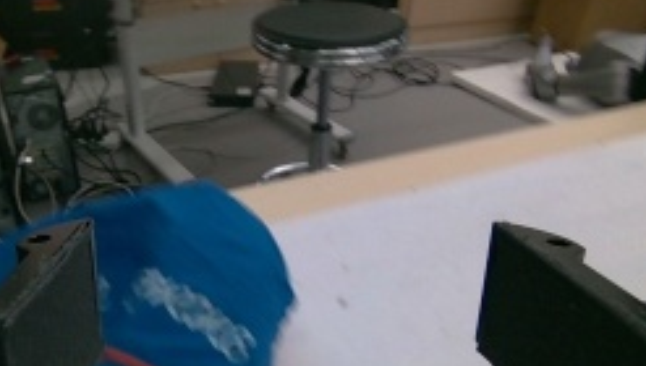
Prompt: What is the direct line distance between the surface at [142, 45] and the surface at [66, 267]? Round it.
Response: 1.8 m

Prompt: What is the direct line distance between the surface at [419, 105] and the surface at [155, 116]? Round it.
Response: 1.0 m

Prompt: What is the direct line distance between the surface at [6, 152] and the surface at [555, 40]? Round it.
Response: 2.6 m

Prompt: What's the depth of the surface at [155, 116] in this frame? Round it.
Response: 2.1 m

